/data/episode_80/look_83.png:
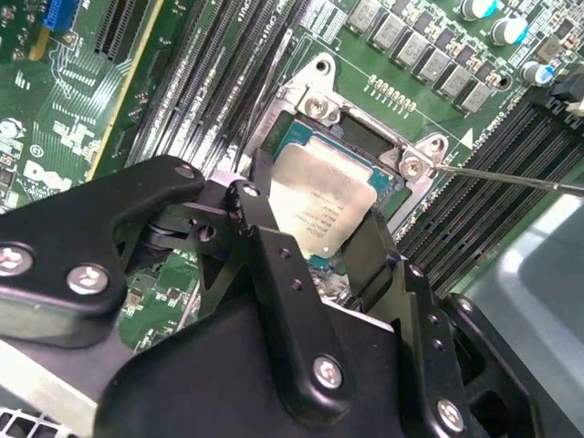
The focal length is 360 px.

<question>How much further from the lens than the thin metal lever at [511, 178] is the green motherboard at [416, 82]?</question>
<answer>approximately 2.5 cm</answer>
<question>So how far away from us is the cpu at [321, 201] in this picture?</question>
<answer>approximately 14.4 cm</answer>
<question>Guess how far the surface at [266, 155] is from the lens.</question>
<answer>approximately 14.2 cm</answer>
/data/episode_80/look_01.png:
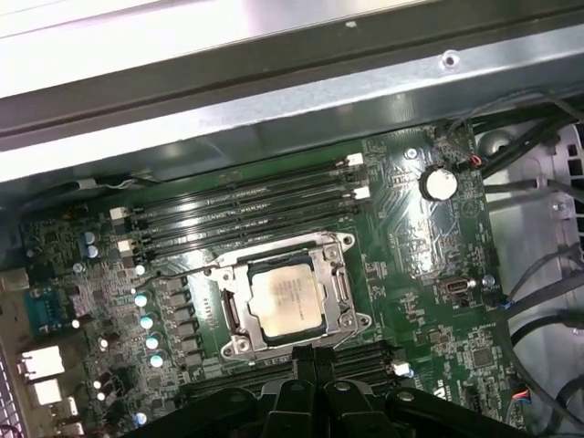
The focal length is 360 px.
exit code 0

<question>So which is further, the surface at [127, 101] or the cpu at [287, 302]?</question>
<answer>the cpu at [287, 302]</answer>
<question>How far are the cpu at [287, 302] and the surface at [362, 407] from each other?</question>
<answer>approximately 13.8 cm</answer>
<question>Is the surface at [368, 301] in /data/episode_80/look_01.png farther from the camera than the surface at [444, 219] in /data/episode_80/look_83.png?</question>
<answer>yes</answer>
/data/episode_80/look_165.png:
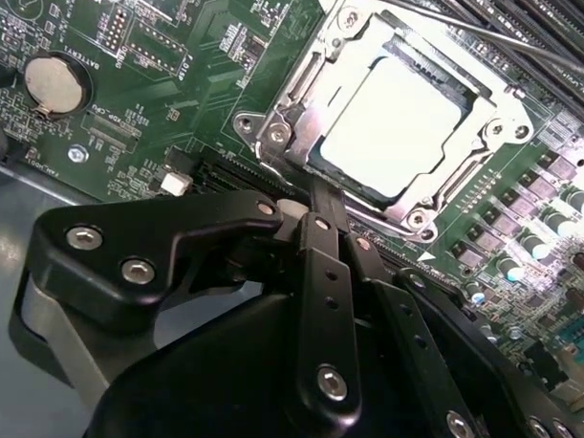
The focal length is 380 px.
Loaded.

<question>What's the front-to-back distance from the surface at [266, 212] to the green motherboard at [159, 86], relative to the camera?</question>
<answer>approximately 3.2 cm</answer>
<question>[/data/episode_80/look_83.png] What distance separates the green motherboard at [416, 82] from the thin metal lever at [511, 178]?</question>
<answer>approximately 5.2 cm</answer>
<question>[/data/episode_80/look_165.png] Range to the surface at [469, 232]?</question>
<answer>approximately 17.5 cm</answer>
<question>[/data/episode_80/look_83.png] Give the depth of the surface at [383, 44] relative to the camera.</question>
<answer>approximately 12.7 cm</answer>
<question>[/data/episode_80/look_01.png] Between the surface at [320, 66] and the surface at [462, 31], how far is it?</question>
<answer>approximately 3.6 cm</answer>
